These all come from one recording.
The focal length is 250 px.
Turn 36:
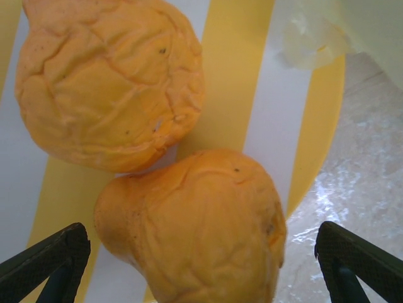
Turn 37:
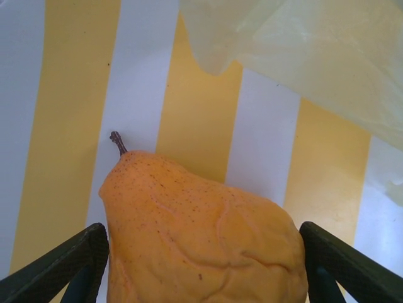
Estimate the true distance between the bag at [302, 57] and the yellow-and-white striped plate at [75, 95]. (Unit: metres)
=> 0.110 m
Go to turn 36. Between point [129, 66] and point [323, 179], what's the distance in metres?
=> 0.125 m
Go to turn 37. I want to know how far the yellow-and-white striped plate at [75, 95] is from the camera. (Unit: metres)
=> 0.119 m
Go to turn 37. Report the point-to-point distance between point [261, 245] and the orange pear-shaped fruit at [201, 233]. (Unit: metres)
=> 0.018 m
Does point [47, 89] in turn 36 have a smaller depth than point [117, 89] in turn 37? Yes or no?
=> yes
